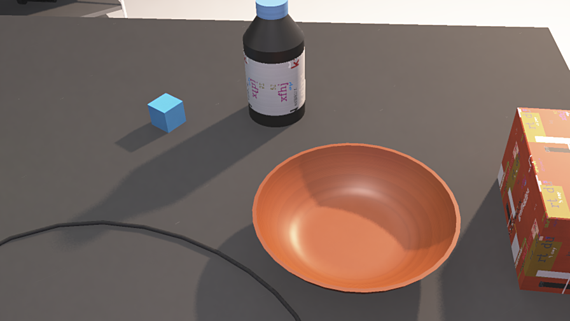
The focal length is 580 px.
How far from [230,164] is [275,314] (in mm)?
173

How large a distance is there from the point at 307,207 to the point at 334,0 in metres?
2.167

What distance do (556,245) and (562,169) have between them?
0.056 metres

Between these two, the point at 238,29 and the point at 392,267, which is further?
the point at 238,29

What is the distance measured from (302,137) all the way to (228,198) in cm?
10.9

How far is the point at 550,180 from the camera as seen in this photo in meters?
0.404

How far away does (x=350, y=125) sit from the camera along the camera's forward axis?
58.8 centimetres

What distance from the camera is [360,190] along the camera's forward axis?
503 millimetres

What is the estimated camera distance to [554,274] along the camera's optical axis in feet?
1.351

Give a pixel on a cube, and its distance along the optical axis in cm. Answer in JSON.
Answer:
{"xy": [166, 113], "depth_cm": 57.3}

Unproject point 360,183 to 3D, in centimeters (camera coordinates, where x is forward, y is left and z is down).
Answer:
(50.5, -6.6, 2.0)

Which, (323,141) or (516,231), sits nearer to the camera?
(516,231)

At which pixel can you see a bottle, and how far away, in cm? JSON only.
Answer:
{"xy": [275, 65], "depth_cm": 54.1}

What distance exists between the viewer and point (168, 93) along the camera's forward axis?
0.642 metres

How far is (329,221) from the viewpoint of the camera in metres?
0.481

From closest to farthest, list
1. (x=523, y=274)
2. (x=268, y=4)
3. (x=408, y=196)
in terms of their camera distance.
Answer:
(x=523, y=274) → (x=408, y=196) → (x=268, y=4)

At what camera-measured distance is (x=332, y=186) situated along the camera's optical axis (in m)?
0.504

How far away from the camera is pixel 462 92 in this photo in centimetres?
62.5

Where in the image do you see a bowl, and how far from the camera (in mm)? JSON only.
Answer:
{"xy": [356, 218], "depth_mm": 484}

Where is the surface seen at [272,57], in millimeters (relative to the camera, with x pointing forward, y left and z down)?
(535, 12, -95)
